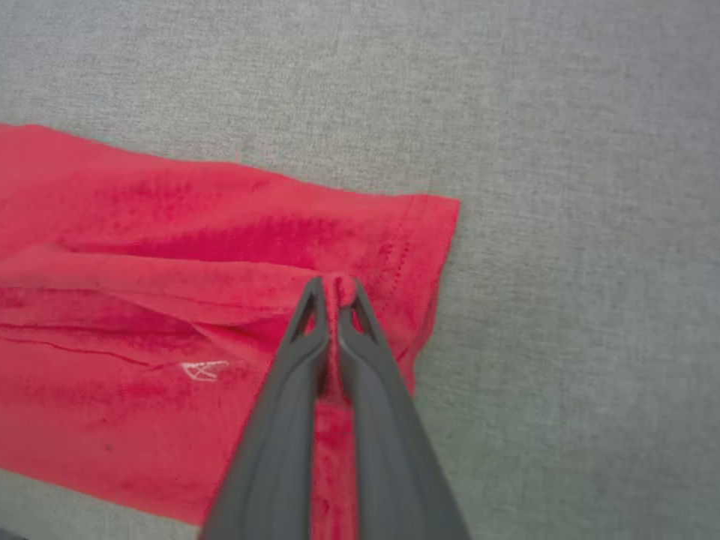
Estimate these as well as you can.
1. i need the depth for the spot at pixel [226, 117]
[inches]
Around 6.3 inches
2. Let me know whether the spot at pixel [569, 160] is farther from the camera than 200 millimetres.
No
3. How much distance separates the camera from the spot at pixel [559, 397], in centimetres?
Around 13.8 centimetres
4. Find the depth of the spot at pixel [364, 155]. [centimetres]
Around 15.4 centimetres
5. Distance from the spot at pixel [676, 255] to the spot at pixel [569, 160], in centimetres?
Around 5.3 centimetres
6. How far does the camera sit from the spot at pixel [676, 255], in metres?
Around 0.145 metres
